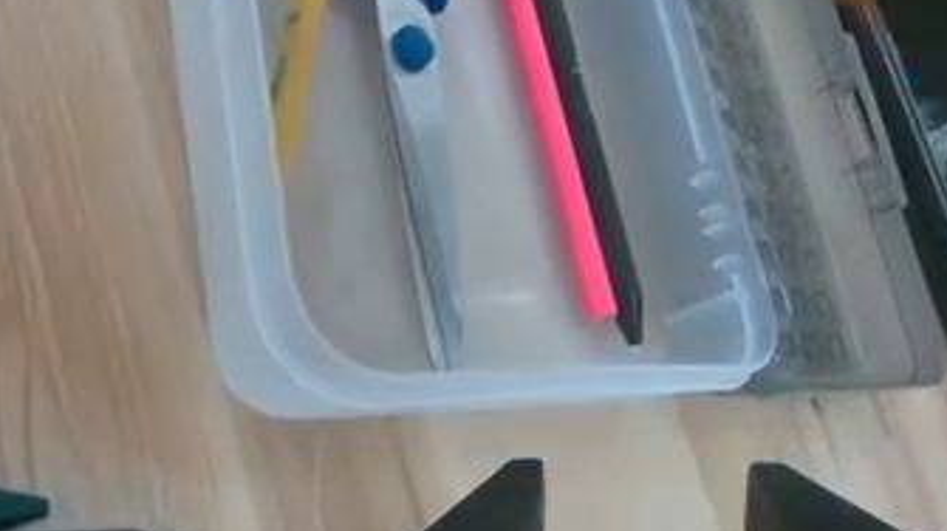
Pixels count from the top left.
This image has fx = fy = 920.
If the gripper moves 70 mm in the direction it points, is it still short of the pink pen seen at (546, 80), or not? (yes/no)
Yes
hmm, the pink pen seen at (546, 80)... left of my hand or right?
Left
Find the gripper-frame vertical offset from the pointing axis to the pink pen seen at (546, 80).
Up: 35 mm
